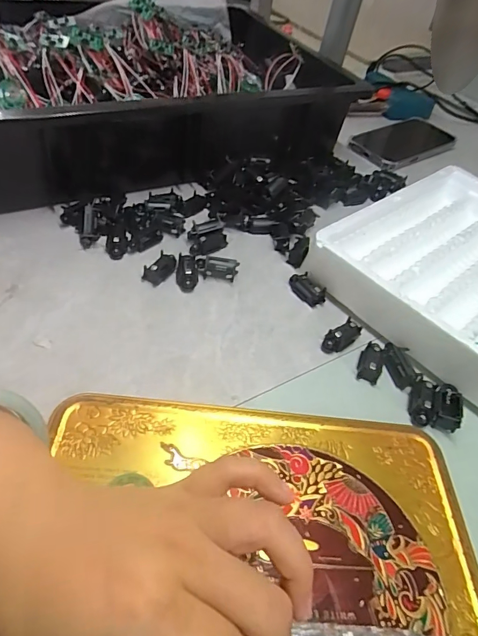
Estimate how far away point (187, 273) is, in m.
0.351
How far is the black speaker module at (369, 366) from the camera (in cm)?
32.1
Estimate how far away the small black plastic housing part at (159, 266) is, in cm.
35.7
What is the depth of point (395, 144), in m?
0.581
